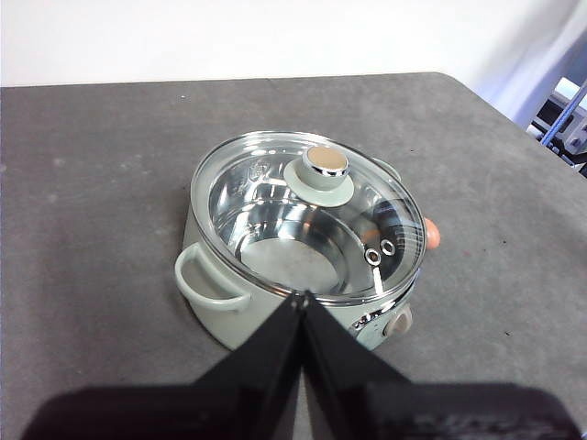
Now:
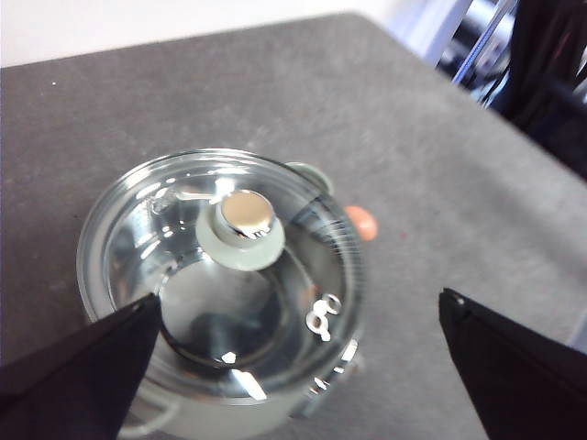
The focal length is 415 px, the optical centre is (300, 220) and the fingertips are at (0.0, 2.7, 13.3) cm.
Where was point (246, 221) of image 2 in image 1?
[325, 166]
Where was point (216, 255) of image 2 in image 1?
[298, 191]
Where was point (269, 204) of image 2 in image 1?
[344, 158]
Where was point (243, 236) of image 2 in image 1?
[321, 173]
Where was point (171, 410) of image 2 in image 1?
[246, 296]
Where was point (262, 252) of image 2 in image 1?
[334, 194]
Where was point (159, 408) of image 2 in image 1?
[236, 295]
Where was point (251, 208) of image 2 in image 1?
[330, 158]
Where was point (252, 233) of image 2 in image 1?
[328, 173]
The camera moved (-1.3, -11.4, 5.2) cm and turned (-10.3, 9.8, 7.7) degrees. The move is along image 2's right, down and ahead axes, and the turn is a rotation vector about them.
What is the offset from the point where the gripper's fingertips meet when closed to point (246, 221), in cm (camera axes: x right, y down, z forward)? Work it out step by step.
Match in image 1: (325, 166)
Lens distortion: small
With the camera's turn undone = (325, 166) rotated by (10.3, -9.8, -7.7) degrees = (240, 89)
Shift in y = 89 − 221 = -132 px
Pixels from centre = 89 − 220 = -131 px
Depth = (focal length × move down − pixels from centre × move ahead) / shift = (415 × (-11.4) − (-131) × 5.2) / (-132) = (-4731 − (-681.2)) / (-132) = -4049.8 / (-132) = 30.7 cm
Right of the camera = (x − centre x) × depth / focal length = (246 − 300) × 30.7 / 415 = -4.0 cm
Down from the camera = (y − centre y) × depth / focal length = (221 − 220) × 30.7 / 415 = 0.1 cm
From the fingertips = (right, down, depth) − fingertips = (-4.0, 0.1, 30.7) − (0.0, 2.7, 13.3) = (-4.0, -2.6, 17.4) cm
Between the fingers? no
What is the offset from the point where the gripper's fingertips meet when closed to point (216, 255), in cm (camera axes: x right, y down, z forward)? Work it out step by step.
Match in image 1: (298, 191)
Lens distortion: small
With the camera's turn undone = (298, 191) rotated by (10.3, -9.8, -7.7) degrees = (216, 119)
Shift in y = 119 − 255 = -136 px
Pixels from centre = 119 − 220 = -101 px
Depth = (focal length × move down − pixels from centre × move ahead) / shift = (415 × (-11.4) − (-101) × 5.2) / (-136) = (-4731 − (-525.2)) / (-136) = -4205.8 / (-136) = 30.9 cm
Right of the camera = (x − centre x) × depth / focal length = (216 − 300) × 30.9 / 415 = -6.3 cm
Down from the camera = (y − centre y) × depth / focal length = (255 − 220) × 30.9 / 415 = 2.6 cm
From the fingertips = (right, down, depth) − fingertips = (-6.3, 2.6, 30.9) − (0.0, 2.7, 13.3) = (-6.3, -0.1, 17.6) cm
Between the fingers? no
